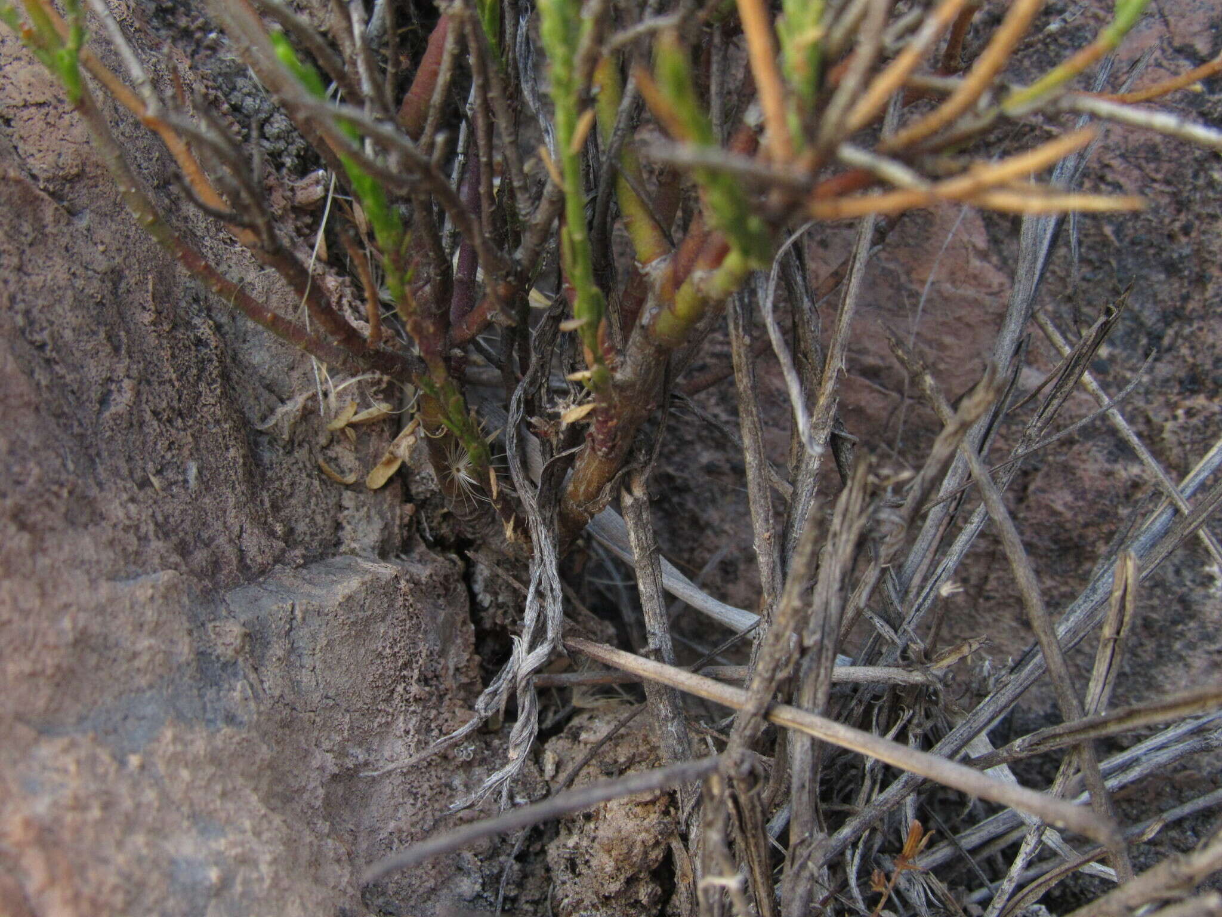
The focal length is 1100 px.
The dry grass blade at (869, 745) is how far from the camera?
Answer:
I'd estimate 15.4 centimetres.
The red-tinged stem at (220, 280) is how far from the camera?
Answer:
I'd estimate 16.6 centimetres.
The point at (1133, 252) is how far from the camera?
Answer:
I'd estimate 21.9 centimetres.
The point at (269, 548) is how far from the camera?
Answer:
I'd estimate 18.6 centimetres.
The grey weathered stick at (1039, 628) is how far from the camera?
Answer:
I'd estimate 18.2 centimetres.
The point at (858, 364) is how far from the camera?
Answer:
I'd estimate 23.5 centimetres.
